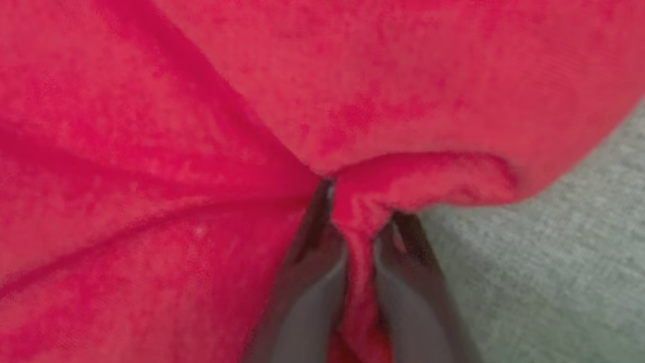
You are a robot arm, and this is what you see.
Work out how far pixel (486,76) is from the camera's viewpoint. Answer in a sentence.
The z-distance from the camera to pixel (486,76) is 0.072 meters.
Distance, pixel (627,232) to pixel (486,76)? Answer in a sentence.
Pixel (627,232) and pixel (486,76) sit about 0.032 meters from each other.
Distance of pixel (633,288) relative to pixel (283,81)? Answer in a sentence.
The distance separating pixel (283,81) and pixel (633,288) is roughly 0.065 meters.
Estimate how far from the lens pixel (283,81) is. Answer in a sentence.
The camera is separated from pixel (283,81) by 0.083 meters.
I'd like the distance from the camera to pixel (627,232). Answer in a sentence.
Along the camera's viewing axis, pixel (627,232) is 0.072 meters out.
